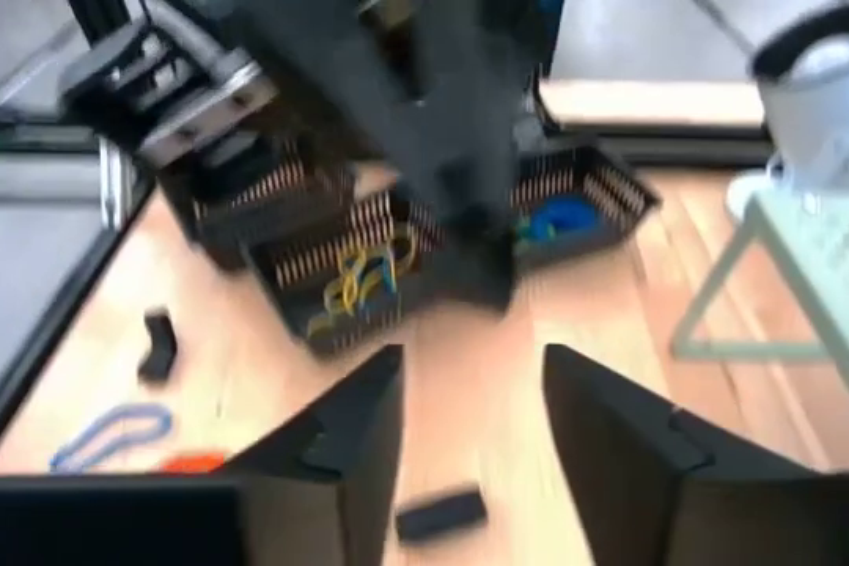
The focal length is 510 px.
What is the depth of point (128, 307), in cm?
42.7
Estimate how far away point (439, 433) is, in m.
0.354
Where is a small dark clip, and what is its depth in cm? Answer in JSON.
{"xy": [442, 511], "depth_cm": 30.2}
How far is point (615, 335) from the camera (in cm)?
41.1
